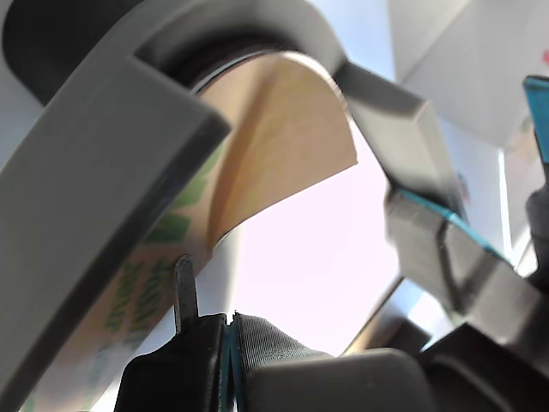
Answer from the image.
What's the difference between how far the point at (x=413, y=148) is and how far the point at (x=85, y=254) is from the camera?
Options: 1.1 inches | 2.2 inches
2.2 inches

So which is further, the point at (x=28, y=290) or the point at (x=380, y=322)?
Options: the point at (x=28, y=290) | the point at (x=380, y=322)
the point at (x=380, y=322)

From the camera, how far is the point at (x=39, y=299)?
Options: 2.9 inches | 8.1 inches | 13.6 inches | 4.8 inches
2.9 inches

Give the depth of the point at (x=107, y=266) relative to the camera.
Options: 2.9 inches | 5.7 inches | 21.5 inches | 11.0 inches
2.9 inches

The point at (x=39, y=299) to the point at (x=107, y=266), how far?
0.4 inches.

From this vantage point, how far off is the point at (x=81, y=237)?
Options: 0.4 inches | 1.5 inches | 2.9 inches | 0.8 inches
2.9 inches

